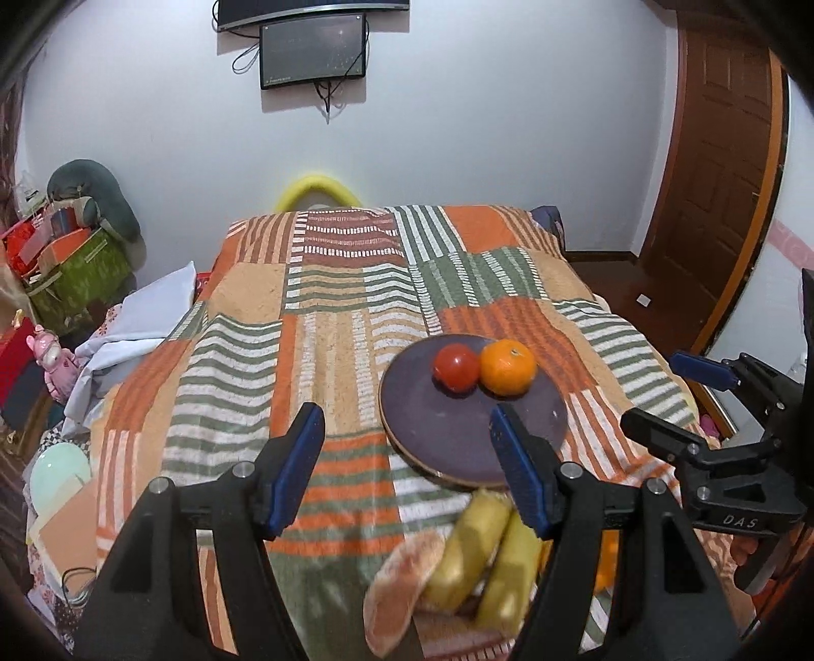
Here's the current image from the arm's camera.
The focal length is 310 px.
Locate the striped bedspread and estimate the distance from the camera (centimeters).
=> <331, 331>, 39.5 cm
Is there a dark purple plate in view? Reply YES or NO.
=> YES
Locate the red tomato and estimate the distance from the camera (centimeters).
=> <456, 366>, 30.4 cm
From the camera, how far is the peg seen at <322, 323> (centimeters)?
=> peg not found
